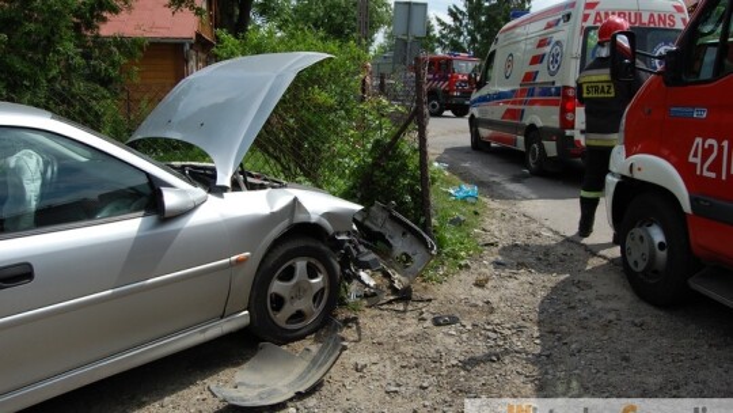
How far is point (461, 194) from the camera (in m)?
7.877
